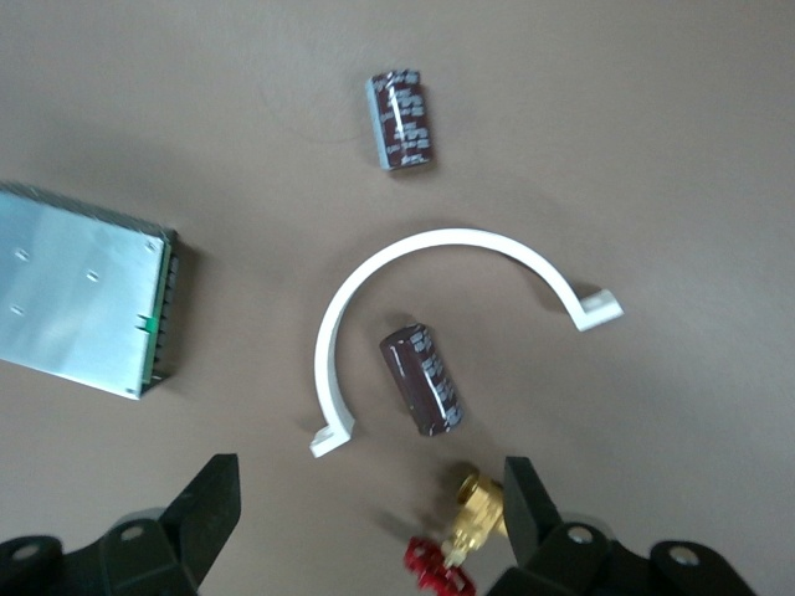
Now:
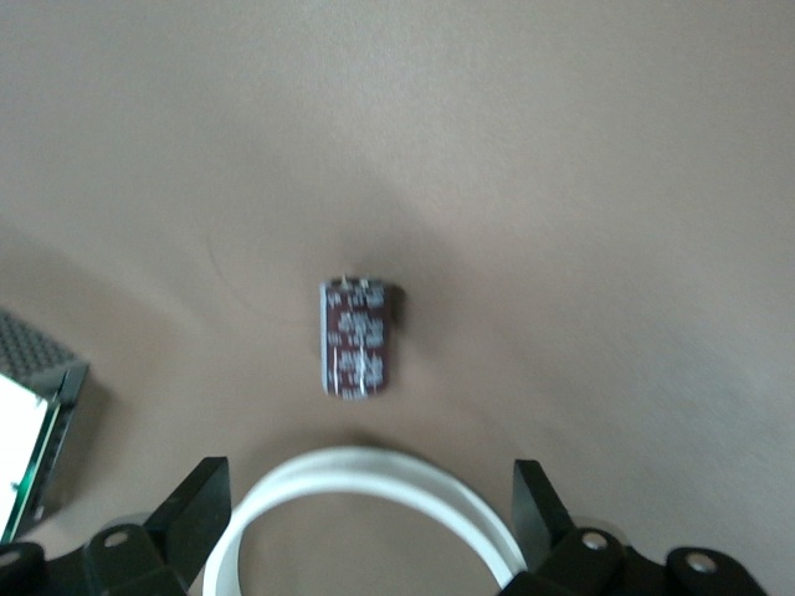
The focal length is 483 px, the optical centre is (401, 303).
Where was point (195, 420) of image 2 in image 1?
[277, 252]
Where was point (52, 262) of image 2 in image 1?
[128, 147]
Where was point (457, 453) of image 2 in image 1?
[501, 213]
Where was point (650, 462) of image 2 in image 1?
[653, 173]
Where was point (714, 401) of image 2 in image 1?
[689, 106]
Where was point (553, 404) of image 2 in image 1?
[567, 146]
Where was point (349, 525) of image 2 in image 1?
[426, 307]
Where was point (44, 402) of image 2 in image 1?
[159, 241]
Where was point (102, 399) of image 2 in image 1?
[192, 258]
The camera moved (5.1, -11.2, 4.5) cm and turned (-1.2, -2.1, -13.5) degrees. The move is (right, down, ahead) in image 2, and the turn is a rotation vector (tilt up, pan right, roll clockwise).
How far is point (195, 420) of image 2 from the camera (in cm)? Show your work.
Match in image 1: (277, 252)
Lens distortion: small
Without the rotation = (277, 252) rotated by (1.2, 2.1, 13.5) degrees = (312, 217)
Parallax in y = 217 - 420 = -203 px
Pixels from centre = 217 - 303 = -86 px
Depth = (focal length * move down - pixels from centre * move ahead) / parallax = (483 * (-11.2) - (-86) * 4.5) / (-203) = (-5409.6 - (-387)) / (-203) = -5022.6 / (-203) = 24.7 cm
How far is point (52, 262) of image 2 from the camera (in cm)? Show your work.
Match in image 1: (128, 147)
Lens distortion: small
Without the rotation = (128, 147) rotated by (1.2, 2.1, 13.5) degrees = (193, 82)
Parallax in y = 82 - 262 = -180 px
Pixels from centre = 82 - 303 = -221 px
Depth = (focal length * move down - pixels from centre * move ahead) / parallax = (483 * (-11.2) - (-221) * 4.5) / (-180) = (-5409.6 - (-994.5)) / (-180) = -4415.1 / (-180) = 24.5 cm
